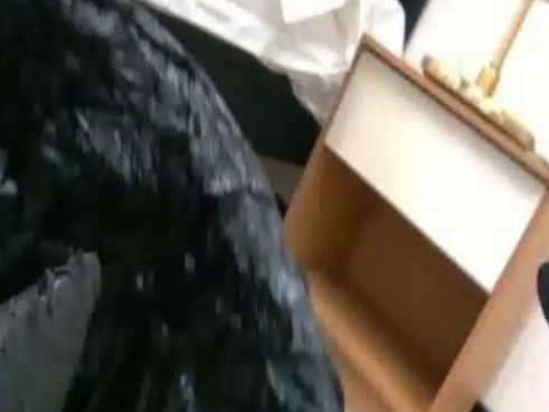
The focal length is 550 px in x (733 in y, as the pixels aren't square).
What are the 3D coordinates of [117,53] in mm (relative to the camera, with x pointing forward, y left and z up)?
(167, 47, 34)

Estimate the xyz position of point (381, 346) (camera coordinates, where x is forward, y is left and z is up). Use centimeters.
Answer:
(106.5, -21.4, -21.0)

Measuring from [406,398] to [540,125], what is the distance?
1.820ft

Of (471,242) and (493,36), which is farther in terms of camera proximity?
(493,36)

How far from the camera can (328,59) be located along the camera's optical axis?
91.9 cm

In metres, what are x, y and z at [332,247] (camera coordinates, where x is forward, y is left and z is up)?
(1.213, -0.131, -0.071)

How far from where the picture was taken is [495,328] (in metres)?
0.917

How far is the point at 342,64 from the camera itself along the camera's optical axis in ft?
3.065

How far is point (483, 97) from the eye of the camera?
2.969 ft

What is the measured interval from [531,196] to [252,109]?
19.52 inches

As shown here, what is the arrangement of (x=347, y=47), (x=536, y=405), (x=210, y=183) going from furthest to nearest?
(x=536, y=405), (x=347, y=47), (x=210, y=183)

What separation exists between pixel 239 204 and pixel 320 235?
996 mm

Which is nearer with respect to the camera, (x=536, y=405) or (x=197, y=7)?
(x=197, y=7)

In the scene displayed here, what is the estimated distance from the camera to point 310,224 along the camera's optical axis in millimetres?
1100

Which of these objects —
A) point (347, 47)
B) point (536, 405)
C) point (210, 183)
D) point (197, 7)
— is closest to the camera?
point (210, 183)

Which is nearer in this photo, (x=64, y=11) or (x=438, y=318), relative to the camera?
(x=64, y=11)

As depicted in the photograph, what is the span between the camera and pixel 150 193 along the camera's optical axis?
163 mm

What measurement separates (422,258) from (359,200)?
170 millimetres

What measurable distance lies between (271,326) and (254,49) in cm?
72.0

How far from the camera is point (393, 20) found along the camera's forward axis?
125.9 cm

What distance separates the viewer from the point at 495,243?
0.828 m

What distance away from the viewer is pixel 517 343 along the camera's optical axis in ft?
3.804

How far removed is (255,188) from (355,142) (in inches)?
32.62
